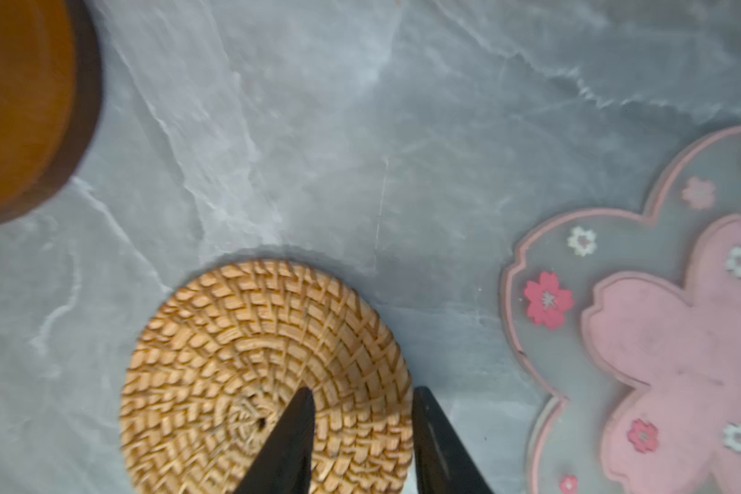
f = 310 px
[INFO] the rattan coaster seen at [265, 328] left or right of hand: Left
[INFO] axial distance tip to the rattan coaster: 2 cm
